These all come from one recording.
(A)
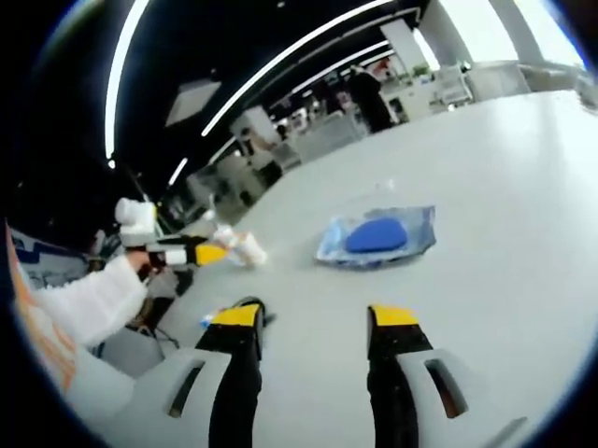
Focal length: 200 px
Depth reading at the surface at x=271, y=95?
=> around 3980 mm
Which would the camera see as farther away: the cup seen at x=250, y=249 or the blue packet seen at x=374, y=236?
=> the cup
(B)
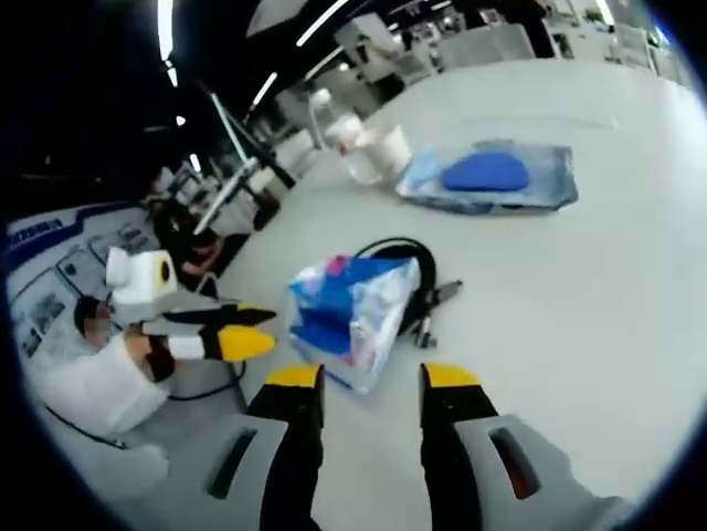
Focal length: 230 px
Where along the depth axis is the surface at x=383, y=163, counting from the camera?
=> around 294 mm
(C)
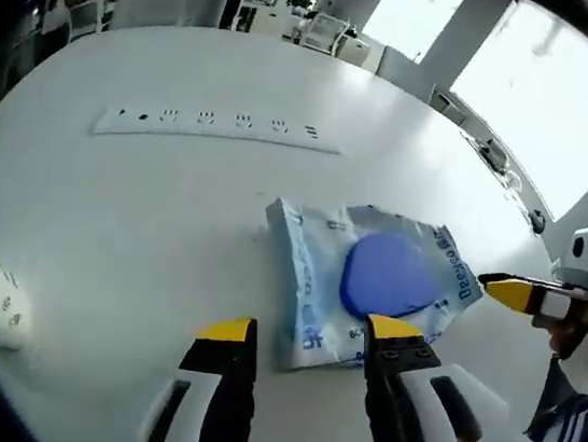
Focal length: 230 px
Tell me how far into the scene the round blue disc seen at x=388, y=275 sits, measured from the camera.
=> around 164 mm
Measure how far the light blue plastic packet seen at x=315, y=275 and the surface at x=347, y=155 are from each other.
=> around 175 mm
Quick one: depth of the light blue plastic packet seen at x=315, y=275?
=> around 145 mm
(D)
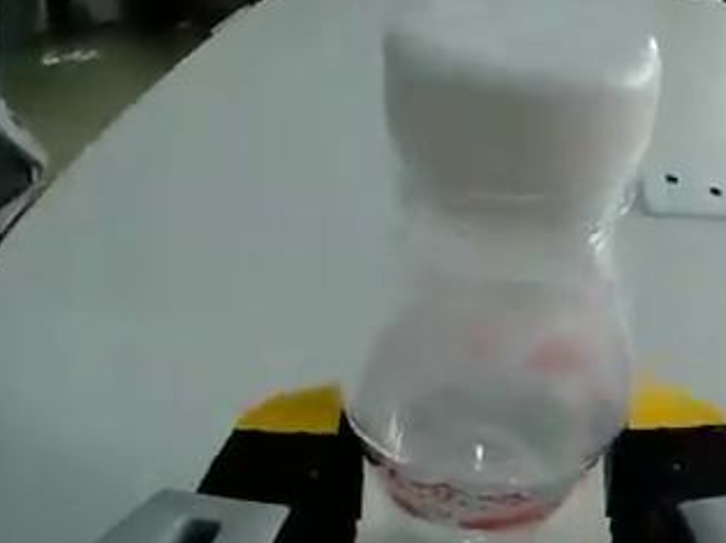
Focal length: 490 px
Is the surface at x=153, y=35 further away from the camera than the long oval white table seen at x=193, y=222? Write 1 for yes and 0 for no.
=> 1
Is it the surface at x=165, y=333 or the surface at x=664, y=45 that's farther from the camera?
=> the surface at x=664, y=45
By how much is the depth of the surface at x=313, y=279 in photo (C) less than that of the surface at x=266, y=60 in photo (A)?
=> 2904 mm
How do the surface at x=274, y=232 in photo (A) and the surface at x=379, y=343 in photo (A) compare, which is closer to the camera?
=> the surface at x=379, y=343 in photo (A)
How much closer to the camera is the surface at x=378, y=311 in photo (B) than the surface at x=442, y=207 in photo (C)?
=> 152 mm
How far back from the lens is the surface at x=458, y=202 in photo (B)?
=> around 224 mm
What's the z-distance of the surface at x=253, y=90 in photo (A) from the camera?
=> around 3864 mm
